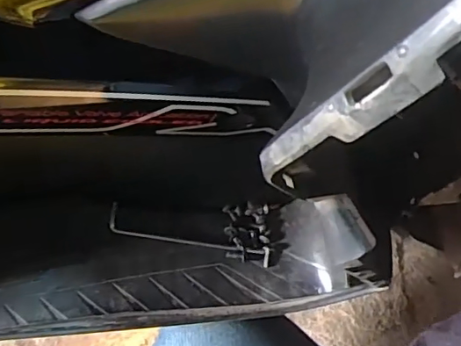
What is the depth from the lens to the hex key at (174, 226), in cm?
47.0
